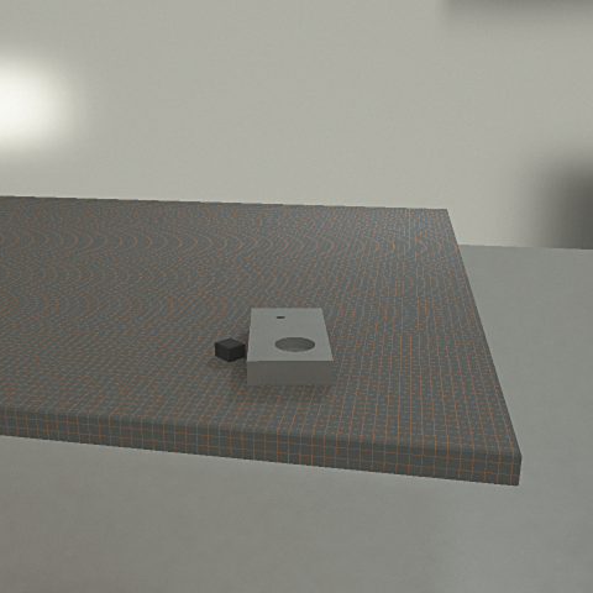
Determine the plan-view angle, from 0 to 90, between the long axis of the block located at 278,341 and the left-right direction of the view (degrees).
88
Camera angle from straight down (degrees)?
73
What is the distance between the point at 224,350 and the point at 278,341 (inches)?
2
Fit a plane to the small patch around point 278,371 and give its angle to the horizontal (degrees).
90
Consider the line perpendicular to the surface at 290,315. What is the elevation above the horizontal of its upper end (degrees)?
90
